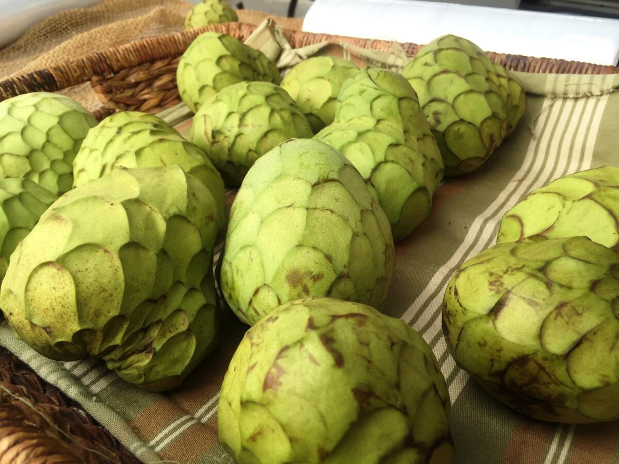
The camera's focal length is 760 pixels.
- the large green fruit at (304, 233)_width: 9 cm.
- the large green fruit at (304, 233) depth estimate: 40 cm.
